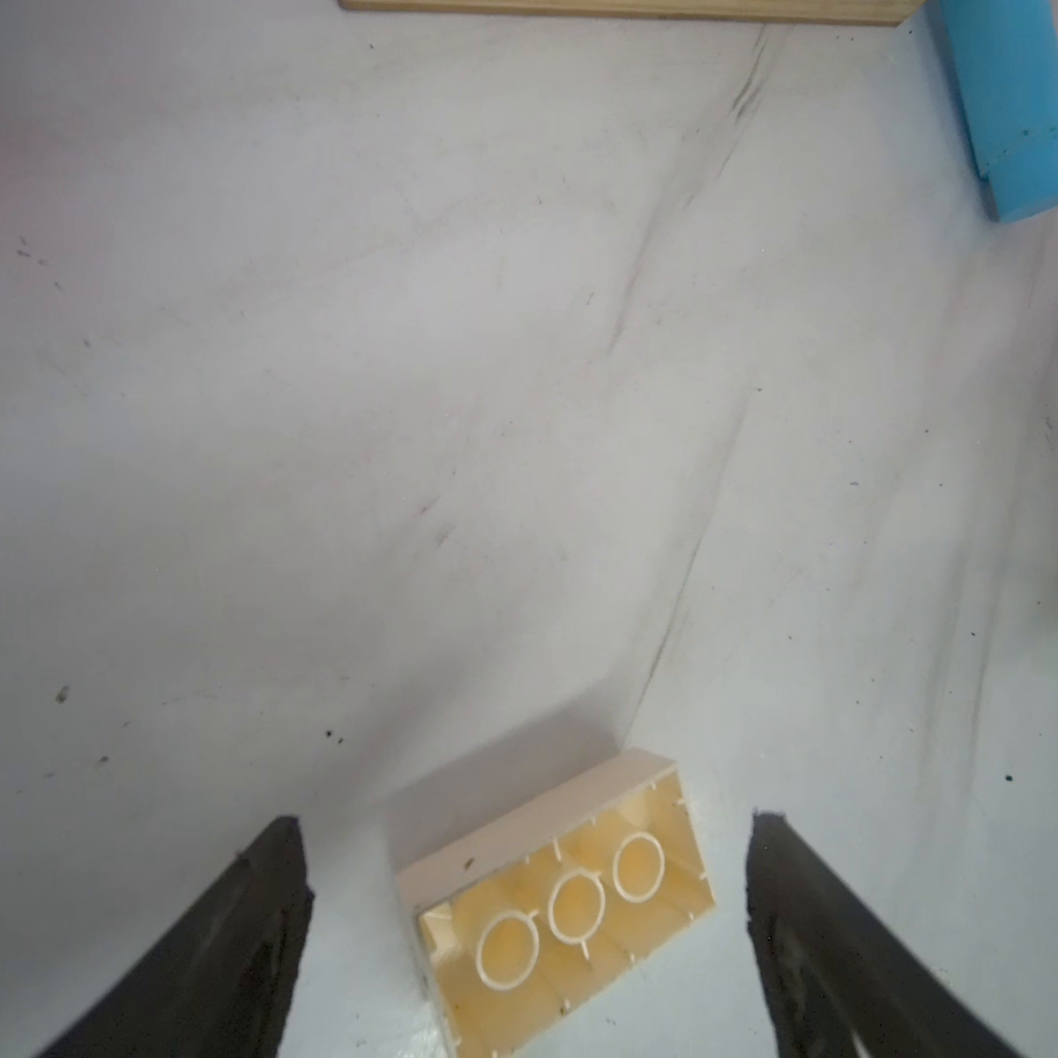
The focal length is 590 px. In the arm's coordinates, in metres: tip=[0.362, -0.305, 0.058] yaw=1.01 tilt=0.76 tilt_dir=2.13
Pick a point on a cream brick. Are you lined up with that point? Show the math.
Cream brick: at (562, 903)
Where the gripper would land, going straight down: (454, 788)
Error right in the image ≈ 0.017 m
Error up in the image ≈ -0.018 m
Image right, in the arm's axes = (cos(yaw), sin(yaw)) = (cos(1.01), sin(1.01)) = (0.532, 0.847)
Image up, in the arm's axes = (-sin(yaw), cos(yaw)) = (-0.847, 0.532)
Move = error right × image right + error up × image up = 0.017 × (0.532, 0.847) + (-0.018) × (-0.847, 0.532) = (0.024, 0.005) m
Target = tip + move = (0.362, -0.305) + (0.024, 0.005) = (0.386, -0.300) m
Distance to move = √(0.024² + 0.005²) = 0.025 m
Lined up (within 0.02 m)? 0.025 ≥ 0.02, so no
